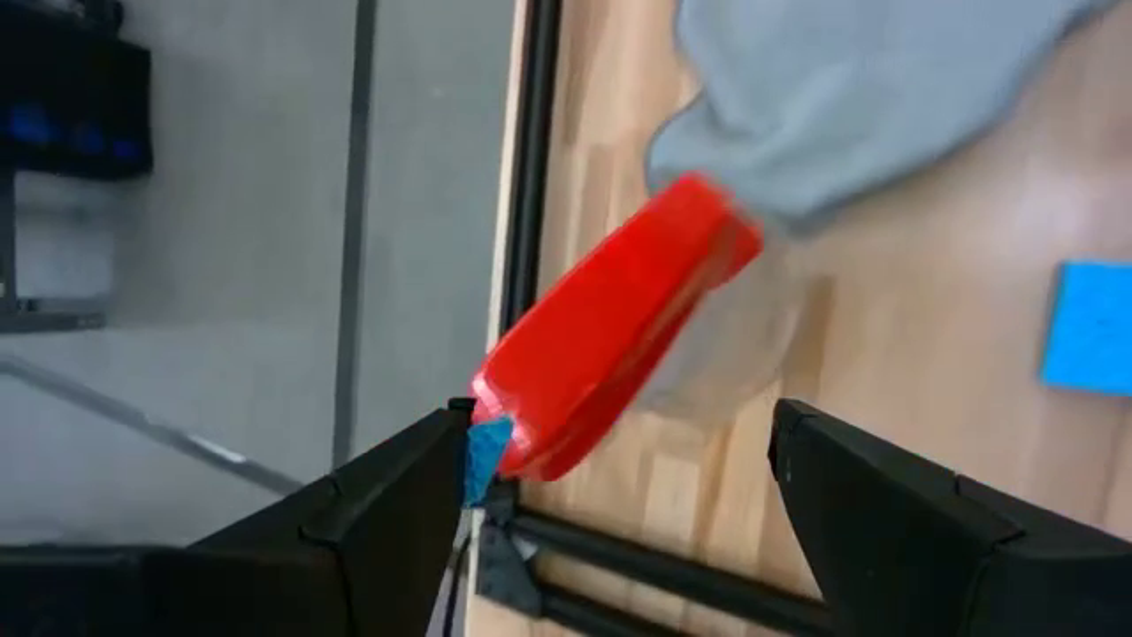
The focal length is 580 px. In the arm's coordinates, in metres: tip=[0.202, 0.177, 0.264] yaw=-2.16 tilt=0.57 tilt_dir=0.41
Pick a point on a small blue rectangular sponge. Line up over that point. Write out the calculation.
Small blue rectangular sponge: pixel (1086, 363)
Where the gripper would land: (800, 334)
Error right in the picture ≈ 0.133 m
Error up in the picture ≈ -0.010 m
Picture right, in the arm's axes = (cos(yaw), sin(yaw)) = (cos(-2.16), sin(-2.16)) = (-0.556, -0.831)
Picture up, in the arm's axes = (-sin(yaw), cos(yaw)) = (0.831, -0.556)
Move = error right × picture right + error up × picture up = 0.133 × (-0.556, -0.831) + (-0.010) × (0.831, -0.556) = (-0.082, -0.105) m
Goal = tip + move = (0.202, 0.177) + (-0.082, -0.105) = (0.120, 0.072) m
Length of the move = √((-0.082)² + (-0.105)²) = 0.133 m
Lined up already (within 0.02 m)? 0.133 ≥ 0.02, so no
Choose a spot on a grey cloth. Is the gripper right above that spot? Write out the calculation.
Grey cloth: pixel (855, 85)
Where the gripper would land: (800, 334)
Error right in the picture ≈ 0.029 m
Error up in the picture ≈ 0.138 m
Picture right, in the arm's axes = (cos(yaw), sin(yaw)) = (cos(-2.16), sin(-2.16)) = (-0.556, -0.831)
Picture up, in the arm's axes = (-sin(yaw), cos(yaw)) = (0.831, -0.556)
Move = error right × picture right + error up × picture up = 0.029 × (-0.556, -0.831) + 0.138 × (0.831, -0.556) = (0.099, -0.101) m
Goal = tip + move = (0.202, 0.177) + (0.099, -0.101) = (0.301, 0.076) m
Length of the move = √(0.099² + (-0.101)²) = 0.141 m
Lined up (within 0.02 m)? 0.141 ≥ 0.02, so no
